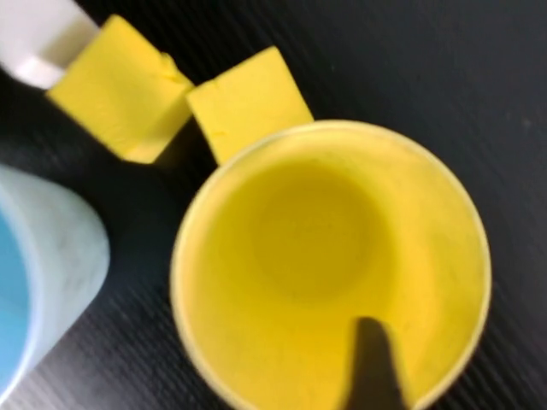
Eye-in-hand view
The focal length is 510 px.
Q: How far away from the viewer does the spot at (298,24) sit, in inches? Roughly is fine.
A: 8
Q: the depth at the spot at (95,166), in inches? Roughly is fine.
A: 9
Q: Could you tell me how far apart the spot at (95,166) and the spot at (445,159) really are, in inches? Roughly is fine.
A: 6
